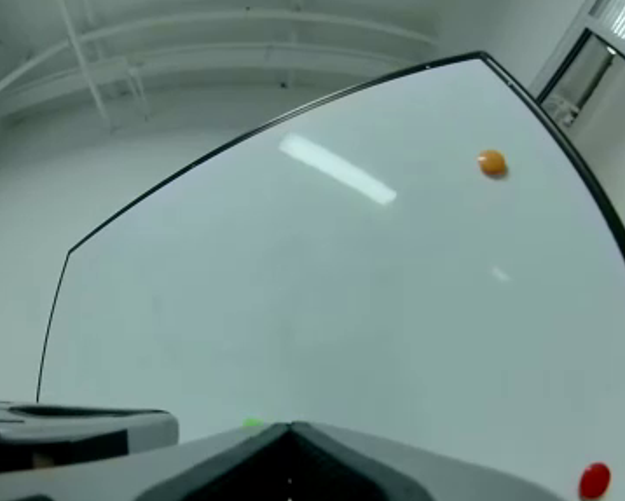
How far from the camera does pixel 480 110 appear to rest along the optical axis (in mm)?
302

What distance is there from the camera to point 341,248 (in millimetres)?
288

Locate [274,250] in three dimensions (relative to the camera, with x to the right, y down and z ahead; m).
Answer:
(-0.046, 0.000, 0.322)

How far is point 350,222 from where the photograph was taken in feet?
0.981

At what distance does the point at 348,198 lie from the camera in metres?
0.316

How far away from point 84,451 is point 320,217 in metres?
0.298

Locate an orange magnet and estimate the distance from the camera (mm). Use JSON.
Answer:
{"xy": [491, 163], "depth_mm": 260}

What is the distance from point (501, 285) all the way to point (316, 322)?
0.585 feet

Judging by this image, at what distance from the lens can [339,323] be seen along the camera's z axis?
0.819 ft

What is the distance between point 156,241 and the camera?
0.441 metres

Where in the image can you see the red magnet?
[594, 484]

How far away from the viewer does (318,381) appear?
0.754 feet

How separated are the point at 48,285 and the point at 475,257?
1.580m

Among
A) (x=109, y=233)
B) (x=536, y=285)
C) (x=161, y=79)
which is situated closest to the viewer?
(x=536, y=285)

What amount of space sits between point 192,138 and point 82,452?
176.0cm

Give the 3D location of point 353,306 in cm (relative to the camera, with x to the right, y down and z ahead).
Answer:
(4.1, 5.4, 25.3)

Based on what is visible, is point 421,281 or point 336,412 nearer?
point 336,412

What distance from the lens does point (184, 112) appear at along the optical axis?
1.614 m
